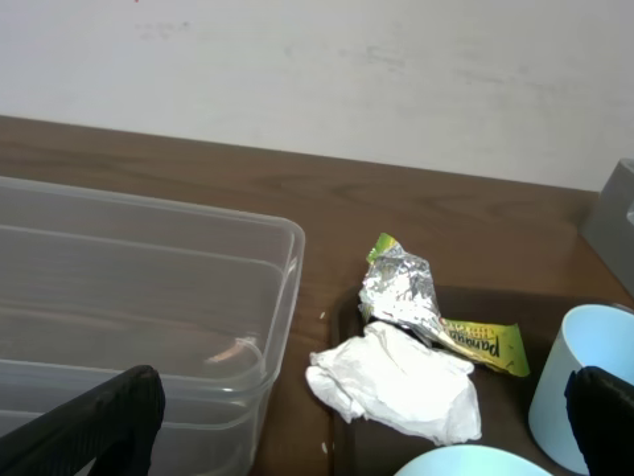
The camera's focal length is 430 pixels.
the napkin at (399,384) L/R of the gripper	right
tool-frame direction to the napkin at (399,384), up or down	down
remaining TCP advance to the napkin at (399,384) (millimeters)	136
